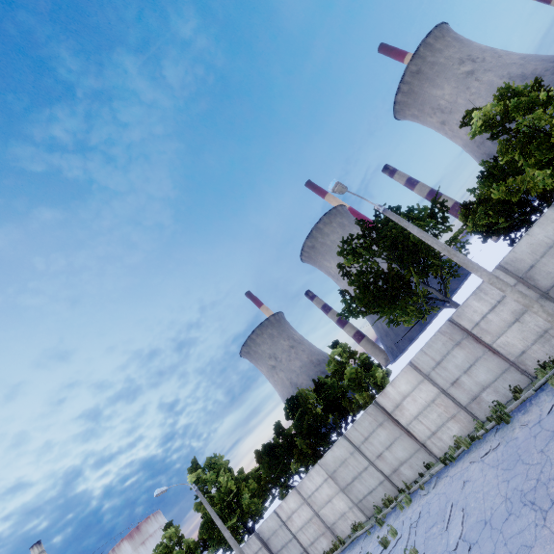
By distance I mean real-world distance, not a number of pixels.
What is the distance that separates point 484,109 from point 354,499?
68.3ft

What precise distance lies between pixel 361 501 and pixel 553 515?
12.3m

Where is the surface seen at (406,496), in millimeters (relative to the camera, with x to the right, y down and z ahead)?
(5893, 9898, 14101)

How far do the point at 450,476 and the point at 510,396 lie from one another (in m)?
4.07

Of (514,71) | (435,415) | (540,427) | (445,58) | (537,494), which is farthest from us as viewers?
(445,58)

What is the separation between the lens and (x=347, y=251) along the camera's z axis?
17866mm

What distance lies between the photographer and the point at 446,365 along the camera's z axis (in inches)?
541

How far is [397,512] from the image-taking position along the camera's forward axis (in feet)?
47.9

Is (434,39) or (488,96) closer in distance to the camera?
(488,96)

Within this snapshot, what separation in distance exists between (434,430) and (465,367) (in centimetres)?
353

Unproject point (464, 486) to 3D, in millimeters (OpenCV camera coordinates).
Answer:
(6789, 7483, 11102)

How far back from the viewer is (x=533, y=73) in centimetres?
6331

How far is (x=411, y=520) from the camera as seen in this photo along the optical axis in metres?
12.7

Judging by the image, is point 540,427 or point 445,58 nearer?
point 540,427

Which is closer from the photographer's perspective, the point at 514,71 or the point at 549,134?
the point at 549,134

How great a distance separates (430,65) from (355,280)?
87.5 metres

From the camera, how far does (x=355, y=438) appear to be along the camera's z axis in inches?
658

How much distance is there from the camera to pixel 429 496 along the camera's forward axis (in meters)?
12.9

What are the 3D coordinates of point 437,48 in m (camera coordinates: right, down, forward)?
(40.54, -57.30, 73.57)

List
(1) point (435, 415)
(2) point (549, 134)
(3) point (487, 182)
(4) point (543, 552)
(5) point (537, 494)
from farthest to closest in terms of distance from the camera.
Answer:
(3) point (487, 182) > (1) point (435, 415) > (2) point (549, 134) > (5) point (537, 494) > (4) point (543, 552)

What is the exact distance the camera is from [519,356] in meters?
12.1

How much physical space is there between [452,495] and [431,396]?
154 inches

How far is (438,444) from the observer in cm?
1442
